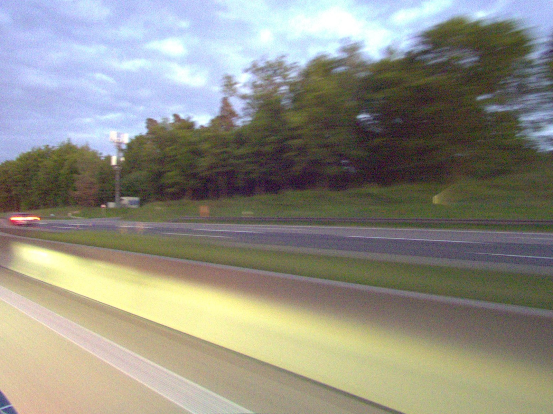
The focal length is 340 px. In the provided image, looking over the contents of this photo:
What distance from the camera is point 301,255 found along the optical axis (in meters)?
11.4

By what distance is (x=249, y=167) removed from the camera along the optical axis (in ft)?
145

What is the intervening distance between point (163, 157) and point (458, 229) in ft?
157

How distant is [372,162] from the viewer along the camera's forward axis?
4084cm

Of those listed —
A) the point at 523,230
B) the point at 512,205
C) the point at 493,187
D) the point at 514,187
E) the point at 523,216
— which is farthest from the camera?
the point at 493,187

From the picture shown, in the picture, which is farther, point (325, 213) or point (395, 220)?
point (325, 213)

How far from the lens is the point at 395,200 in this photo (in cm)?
3181

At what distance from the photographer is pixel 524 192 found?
27.2m

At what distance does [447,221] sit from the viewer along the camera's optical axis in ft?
80.2

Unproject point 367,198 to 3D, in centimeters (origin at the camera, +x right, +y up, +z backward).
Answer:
(891, 86, -3481)

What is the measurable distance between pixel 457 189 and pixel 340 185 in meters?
19.4

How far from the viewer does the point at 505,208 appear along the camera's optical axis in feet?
83.3

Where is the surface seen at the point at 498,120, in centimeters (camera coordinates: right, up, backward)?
(1798, 688, -2948)

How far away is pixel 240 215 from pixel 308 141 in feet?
36.7

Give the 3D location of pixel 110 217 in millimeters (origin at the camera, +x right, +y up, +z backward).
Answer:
(-35545, -2118, -71184)

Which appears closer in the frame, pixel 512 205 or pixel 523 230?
pixel 523 230

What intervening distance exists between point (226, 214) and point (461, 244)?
1235 inches

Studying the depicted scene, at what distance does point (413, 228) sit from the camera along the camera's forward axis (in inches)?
1021

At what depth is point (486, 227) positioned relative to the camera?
23397 millimetres

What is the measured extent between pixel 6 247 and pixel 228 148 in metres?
39.5

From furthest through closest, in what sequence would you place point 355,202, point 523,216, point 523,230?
point 355,202 → point 523,216 → point 523,230

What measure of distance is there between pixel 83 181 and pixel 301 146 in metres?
57.2

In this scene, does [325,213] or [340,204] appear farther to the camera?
[340,204]
